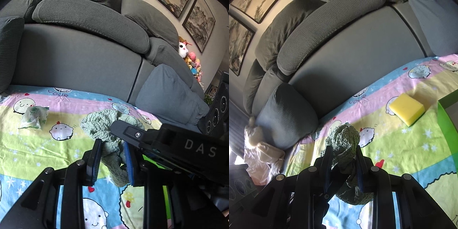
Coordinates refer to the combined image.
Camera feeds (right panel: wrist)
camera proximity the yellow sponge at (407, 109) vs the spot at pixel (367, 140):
yellow sponge at (407, 109)
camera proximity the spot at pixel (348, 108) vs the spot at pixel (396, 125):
spot at pixel (396, 125)
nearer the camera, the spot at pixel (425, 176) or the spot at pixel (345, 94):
spot at pixel (425, 176)
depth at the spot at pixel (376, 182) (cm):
6
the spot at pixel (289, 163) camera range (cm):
52
